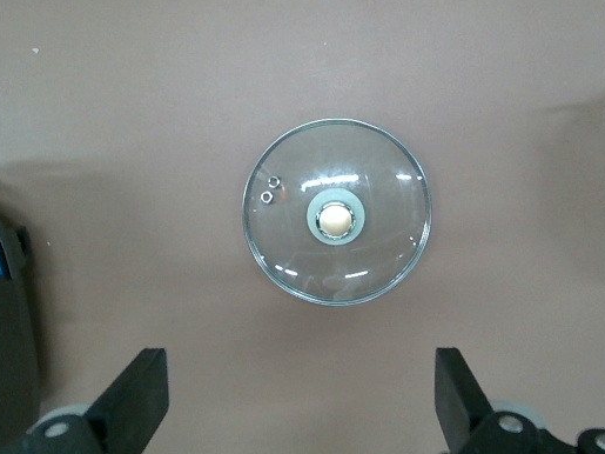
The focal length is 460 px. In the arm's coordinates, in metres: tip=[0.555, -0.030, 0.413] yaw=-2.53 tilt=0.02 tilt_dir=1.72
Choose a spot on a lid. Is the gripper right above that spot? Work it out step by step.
Lid: pixel (340, 209)
Spot straight below the gripper: (327, 201)
Error right in the image ≈ 0.016 m
Error up in the image ≈ -0.007 m
Image right, in the arm's axes = (cos(yaw), sin(yaw)) = (cos(-2.53), sin(-2.53)) = (-0.819, -0.574)
Image up, in the arm's axes = (-sin(yaw), cos(yaw)) = (0.574, -0.819)
Move = error right × image right + error up × image up = 0.016 × (-0.819, -0.574) + (-0.007) × (0.574, -0.819) = (-0.017, -0.003) m
Target = tip + move = (0.555, -0.030) + (-0.017, -0.003) = (0.538, -0.033) m
Distance to move = √((-0.017)² + (-0.003)²) = 0.017 m
Lined up (within 0.02 m)? 0.017 < 0.02, so yes
